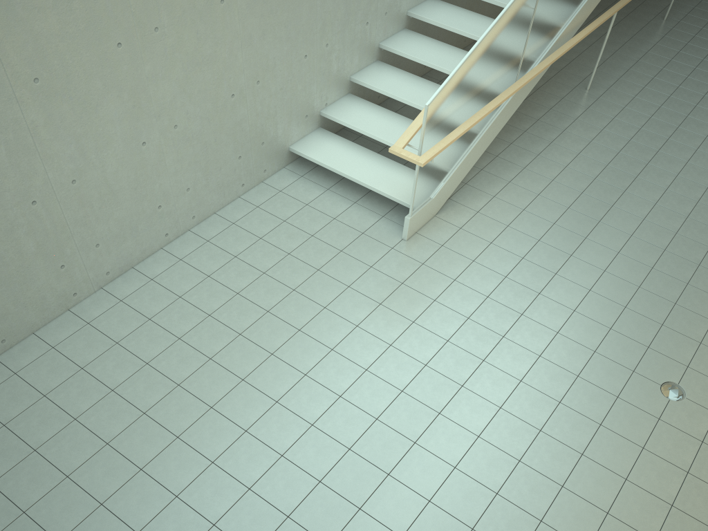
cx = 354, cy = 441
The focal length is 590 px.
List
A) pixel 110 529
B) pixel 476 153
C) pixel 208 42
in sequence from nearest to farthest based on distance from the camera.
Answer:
1. pixel 110 529
2. pixel 208 42
3. pixel 476 153

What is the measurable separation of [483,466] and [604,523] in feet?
2.76

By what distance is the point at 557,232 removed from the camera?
545 centimetres

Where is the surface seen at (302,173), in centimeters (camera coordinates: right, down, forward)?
(-51, -263, 576)

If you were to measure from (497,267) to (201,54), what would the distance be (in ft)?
9.33

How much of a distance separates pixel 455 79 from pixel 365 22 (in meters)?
1.86

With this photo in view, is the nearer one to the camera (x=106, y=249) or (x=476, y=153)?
(x=106, y=249)

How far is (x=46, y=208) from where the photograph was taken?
398cm

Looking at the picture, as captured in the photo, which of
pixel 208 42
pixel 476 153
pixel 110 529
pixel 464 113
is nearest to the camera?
pixel 110 529

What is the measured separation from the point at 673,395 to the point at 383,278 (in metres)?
2.45

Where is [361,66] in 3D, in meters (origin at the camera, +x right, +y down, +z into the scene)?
(0.07, -3.81, 5.96)

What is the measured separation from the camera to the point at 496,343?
4.62 metres

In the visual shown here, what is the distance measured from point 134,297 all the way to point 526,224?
11.7 ft

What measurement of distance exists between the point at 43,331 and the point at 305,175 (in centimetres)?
288

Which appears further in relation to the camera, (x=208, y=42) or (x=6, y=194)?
(x=208, y=42)

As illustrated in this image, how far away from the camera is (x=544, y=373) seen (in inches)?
176

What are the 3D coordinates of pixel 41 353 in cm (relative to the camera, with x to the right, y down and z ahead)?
(-230, -64, 431)

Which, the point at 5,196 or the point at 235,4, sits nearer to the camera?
the point at 5,196

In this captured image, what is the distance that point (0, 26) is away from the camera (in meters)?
3.21

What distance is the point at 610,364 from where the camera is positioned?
4.56 m

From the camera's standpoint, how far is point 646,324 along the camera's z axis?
190 inches

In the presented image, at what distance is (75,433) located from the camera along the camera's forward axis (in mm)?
3941

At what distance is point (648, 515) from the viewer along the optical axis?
3828 millimetres
